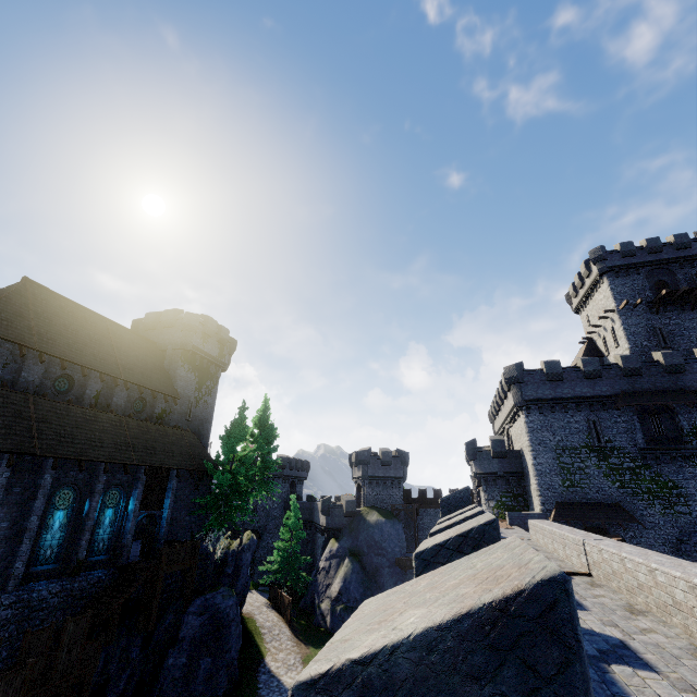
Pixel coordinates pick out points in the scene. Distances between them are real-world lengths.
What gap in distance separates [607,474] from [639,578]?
2537cm

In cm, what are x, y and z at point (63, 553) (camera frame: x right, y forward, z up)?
(-1521, 1861, -1096)

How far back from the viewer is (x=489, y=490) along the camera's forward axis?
3550cm

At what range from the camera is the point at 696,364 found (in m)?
29.0

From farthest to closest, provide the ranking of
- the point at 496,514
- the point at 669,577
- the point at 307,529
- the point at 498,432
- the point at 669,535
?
the point at 307,529, the point at 498,432, the point at 496,514, the point at 669,535, the point at 669,577

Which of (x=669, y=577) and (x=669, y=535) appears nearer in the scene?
(x=669, y=577)

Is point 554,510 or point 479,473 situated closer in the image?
point 554,510

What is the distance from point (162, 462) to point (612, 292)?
4726cm

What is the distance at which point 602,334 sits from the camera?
41.7 metres

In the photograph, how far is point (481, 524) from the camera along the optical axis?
501 centimetres

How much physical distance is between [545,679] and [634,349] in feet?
148

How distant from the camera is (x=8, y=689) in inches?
410

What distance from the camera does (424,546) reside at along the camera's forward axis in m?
5.29

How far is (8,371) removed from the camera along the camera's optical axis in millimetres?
19516

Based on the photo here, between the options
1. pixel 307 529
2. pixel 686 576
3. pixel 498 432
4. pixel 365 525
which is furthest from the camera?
pixel 307 529

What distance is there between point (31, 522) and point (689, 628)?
79.9 feet

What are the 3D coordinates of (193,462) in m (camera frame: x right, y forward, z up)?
(-12.59, 28.28, -9.24)

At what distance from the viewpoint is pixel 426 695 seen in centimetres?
142

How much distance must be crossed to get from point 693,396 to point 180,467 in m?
40.6

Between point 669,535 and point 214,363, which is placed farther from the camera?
point 214,363

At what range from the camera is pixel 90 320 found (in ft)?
88.1

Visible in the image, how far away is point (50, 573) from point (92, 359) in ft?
41.6

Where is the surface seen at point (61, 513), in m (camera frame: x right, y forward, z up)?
(-15.45, 18.77, -8.88)
